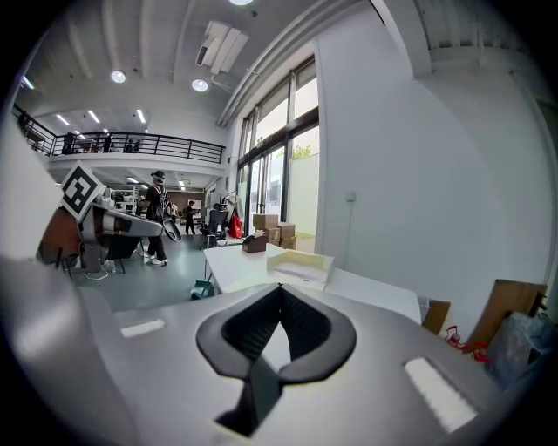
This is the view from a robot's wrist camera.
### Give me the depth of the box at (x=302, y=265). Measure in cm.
72.5 centimetres

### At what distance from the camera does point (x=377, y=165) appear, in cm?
93.9 centimetres

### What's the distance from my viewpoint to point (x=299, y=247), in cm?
213.8 centimetres

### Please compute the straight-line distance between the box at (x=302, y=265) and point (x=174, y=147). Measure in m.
5.828 metres

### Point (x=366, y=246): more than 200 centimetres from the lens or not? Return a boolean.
False

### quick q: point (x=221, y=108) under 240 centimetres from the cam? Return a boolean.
False

